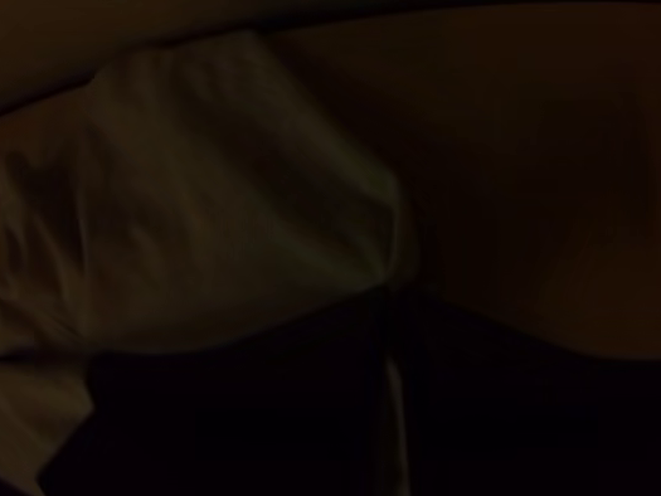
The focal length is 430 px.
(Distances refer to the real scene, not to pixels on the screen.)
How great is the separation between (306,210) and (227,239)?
2.6 cm

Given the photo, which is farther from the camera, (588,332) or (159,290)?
(159,290)

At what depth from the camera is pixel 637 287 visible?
0.100 m

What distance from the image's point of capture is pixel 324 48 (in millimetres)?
137

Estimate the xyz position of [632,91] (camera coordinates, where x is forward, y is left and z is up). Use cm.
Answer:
(10.2, -9.1, 4.6)

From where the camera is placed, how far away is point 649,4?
0.325 feet

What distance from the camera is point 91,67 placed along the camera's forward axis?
0.192 meters

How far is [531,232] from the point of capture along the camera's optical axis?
11.2 centimetres

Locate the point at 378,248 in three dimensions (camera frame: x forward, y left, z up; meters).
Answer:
(0.110, -0.012, 0.000)

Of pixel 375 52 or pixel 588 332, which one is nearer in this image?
pixel 588 332

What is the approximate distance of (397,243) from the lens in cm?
11.3

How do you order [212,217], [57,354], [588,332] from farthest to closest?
1. [57,354]
2. [212,217]
3. [588,332]

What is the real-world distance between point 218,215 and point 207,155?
0.064 ft

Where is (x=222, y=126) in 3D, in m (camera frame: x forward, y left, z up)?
(0.129, 0.035, 0.037)

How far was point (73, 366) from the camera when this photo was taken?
0.145m

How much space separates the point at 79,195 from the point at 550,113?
0.566 feet

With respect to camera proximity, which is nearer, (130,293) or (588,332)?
(588,332)

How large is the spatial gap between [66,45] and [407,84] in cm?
17.3

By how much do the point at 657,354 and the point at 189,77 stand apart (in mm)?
174

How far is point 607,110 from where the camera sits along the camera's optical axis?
0.105m

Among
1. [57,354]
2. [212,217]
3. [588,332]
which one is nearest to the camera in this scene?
[588,332]

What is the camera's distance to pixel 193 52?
13.9 centimetres

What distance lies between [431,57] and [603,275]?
0.086 meters
